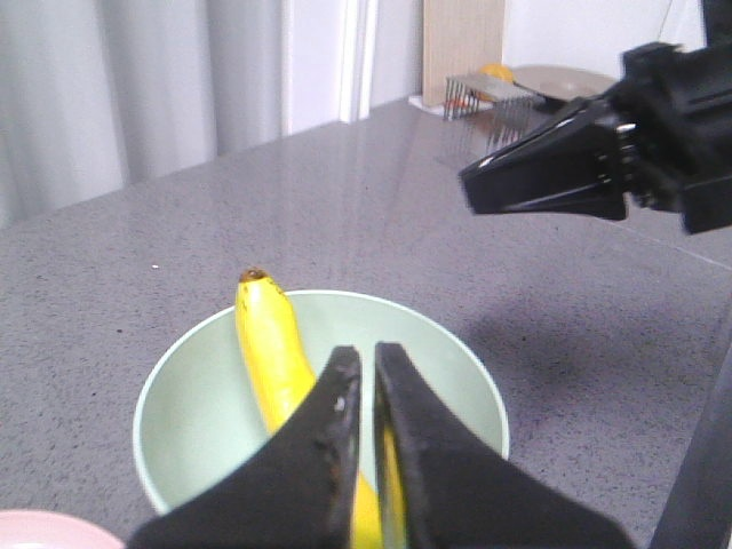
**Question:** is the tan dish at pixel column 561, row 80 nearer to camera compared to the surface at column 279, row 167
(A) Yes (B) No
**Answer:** B

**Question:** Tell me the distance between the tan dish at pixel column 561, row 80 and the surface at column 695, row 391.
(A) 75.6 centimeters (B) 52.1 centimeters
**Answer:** A

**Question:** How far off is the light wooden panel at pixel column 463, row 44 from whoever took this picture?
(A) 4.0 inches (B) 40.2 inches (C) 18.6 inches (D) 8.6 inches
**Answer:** B

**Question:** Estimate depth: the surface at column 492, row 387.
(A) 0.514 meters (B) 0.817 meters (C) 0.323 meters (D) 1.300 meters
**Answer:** C

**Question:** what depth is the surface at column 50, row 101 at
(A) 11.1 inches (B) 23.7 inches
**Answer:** B

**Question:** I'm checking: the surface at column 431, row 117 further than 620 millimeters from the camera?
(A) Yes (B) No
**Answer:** A

